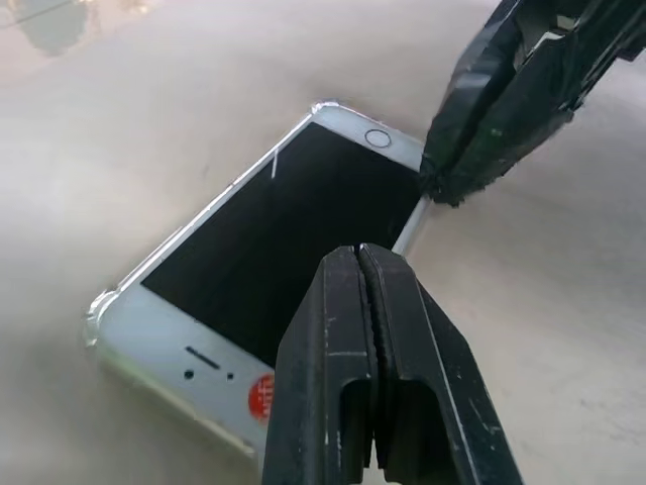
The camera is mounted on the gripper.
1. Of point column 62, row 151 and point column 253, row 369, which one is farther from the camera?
point column 62, row 151
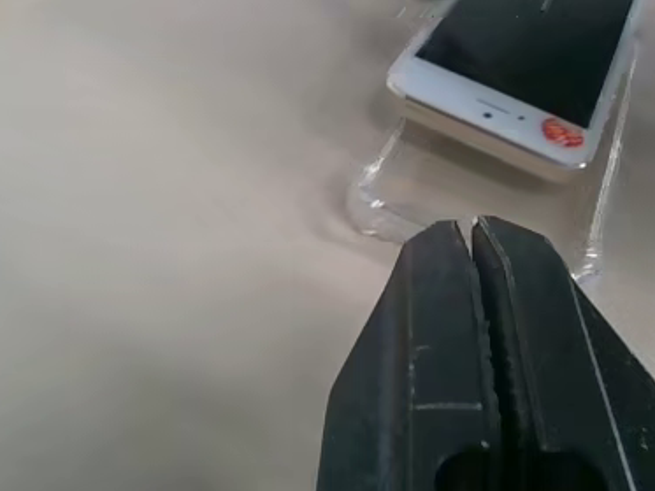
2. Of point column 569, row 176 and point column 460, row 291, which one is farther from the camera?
point column 569, row 176
